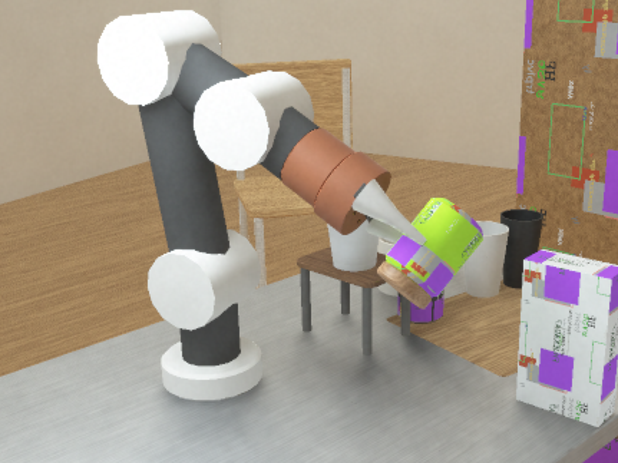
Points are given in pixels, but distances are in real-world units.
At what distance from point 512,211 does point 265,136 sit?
57.9 centimetres

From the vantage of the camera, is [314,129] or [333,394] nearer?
[314,129]

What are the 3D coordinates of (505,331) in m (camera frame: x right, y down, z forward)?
(0.272, 0.139, 1.163)

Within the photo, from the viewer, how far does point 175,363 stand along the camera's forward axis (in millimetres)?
1028

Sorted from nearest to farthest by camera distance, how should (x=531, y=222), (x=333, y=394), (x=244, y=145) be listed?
(x=244, y=145), (x=333, y=394), (x=531, y=222)

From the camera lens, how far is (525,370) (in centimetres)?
96.4

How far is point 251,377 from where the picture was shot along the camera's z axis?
1.023 metres

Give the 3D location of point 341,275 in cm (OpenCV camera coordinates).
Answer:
(4.3, 5.8, 110.0)

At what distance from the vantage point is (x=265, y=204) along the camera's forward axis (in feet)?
8.644

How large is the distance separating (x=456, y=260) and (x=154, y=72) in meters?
0.374

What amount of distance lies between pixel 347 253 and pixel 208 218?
215mm

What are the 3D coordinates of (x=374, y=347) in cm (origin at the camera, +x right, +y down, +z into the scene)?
(8.8, 15.6, 113.1)

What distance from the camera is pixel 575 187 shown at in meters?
1.703

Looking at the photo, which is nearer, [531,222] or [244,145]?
[244,145]

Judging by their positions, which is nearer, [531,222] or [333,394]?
[333,394]

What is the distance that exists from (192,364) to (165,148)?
0.866 feet

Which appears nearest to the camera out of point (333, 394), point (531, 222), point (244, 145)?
point (244, 145)

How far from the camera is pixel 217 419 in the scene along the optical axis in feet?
3.170

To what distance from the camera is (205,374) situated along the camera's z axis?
99.6 centimetres

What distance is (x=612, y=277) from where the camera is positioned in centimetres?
86.8

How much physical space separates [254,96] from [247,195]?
1867 millimetres

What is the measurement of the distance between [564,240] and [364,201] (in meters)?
1.039

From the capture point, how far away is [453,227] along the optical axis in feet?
2.750
